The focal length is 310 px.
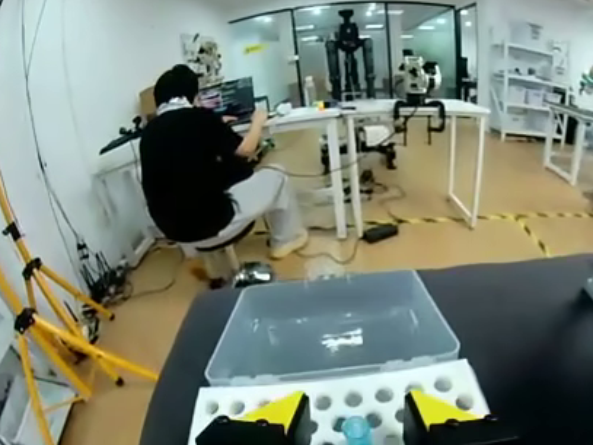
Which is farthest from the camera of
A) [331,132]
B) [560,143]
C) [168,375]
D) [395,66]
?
[395,66]

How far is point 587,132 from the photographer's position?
3.056 metres

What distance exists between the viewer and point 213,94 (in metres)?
1.694

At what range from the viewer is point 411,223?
72.57 inches

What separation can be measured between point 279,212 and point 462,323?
141.9 cm

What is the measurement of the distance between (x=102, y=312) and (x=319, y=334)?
71.92 inches

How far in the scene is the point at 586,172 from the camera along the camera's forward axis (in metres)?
2.318

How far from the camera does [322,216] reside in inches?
83.77

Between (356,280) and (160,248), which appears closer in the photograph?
(356,280)

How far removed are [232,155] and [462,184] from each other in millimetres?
1916

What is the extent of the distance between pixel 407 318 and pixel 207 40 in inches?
188.81

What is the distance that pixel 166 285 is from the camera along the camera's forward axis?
5.807ft

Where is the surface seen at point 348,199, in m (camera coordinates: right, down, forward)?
(0.374, -0.171, 2.220)

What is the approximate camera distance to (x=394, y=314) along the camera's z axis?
20.0 cm

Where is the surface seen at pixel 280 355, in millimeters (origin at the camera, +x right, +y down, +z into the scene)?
(-12, 85, 187)

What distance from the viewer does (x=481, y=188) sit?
7.099 ft

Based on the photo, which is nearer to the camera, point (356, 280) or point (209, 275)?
point (356, 280)

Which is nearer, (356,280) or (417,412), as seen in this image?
(417,412)

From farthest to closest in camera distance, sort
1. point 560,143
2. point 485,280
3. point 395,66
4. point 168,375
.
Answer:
point 395,66, point 560,143, point 485,280, point 168,375

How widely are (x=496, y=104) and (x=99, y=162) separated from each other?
4.668 m

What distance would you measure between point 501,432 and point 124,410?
1.444m

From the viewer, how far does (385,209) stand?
2.066m

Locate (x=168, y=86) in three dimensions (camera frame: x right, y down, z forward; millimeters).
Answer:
(-558, -586, 1147)
